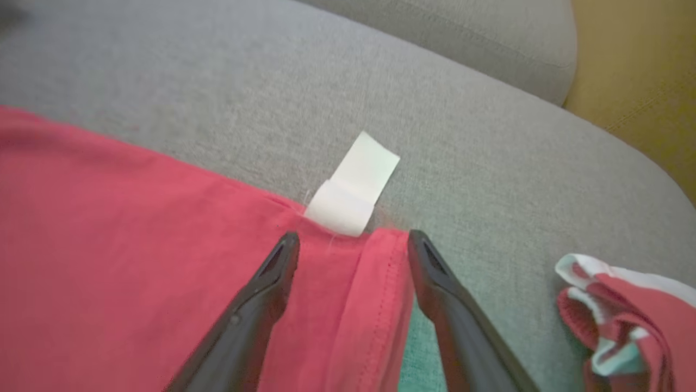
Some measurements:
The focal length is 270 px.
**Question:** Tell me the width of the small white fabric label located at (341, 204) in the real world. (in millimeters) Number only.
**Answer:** 25

